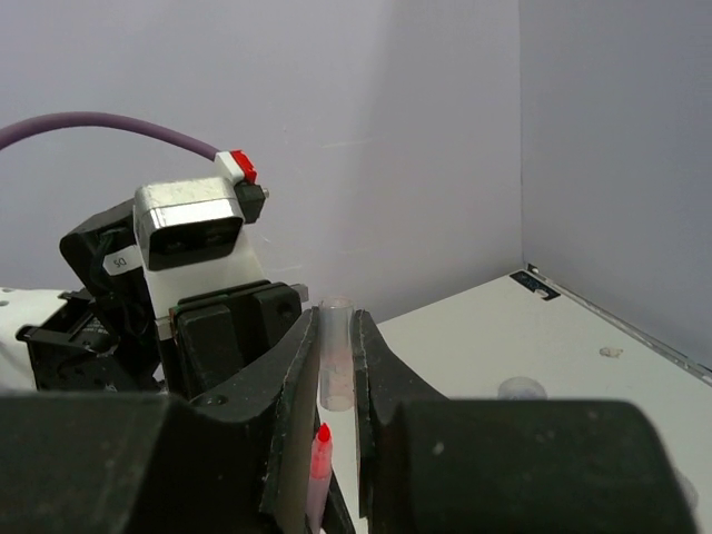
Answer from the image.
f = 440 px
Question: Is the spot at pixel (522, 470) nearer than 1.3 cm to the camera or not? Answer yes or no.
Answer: No

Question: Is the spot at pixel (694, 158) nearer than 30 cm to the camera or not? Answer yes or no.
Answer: No

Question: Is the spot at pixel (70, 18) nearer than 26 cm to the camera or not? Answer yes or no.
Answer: No

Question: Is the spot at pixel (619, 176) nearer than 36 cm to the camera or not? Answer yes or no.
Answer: No

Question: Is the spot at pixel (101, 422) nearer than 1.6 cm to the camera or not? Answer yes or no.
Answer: No

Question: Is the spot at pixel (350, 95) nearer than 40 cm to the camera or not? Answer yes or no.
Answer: No

